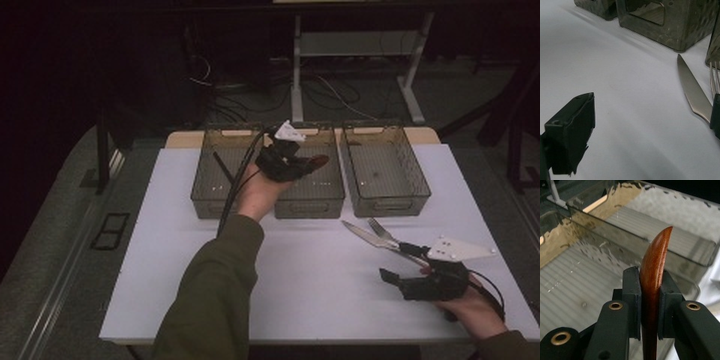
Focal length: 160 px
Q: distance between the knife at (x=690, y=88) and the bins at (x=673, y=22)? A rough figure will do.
Approximately 9 cm.
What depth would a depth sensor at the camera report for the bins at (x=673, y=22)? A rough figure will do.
I'd estimate 21 cm.
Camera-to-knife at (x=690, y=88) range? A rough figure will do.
Maybe 18 cm.
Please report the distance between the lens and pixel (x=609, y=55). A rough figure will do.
Close to 25 cm.
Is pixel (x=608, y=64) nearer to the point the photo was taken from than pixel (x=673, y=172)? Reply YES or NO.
NO
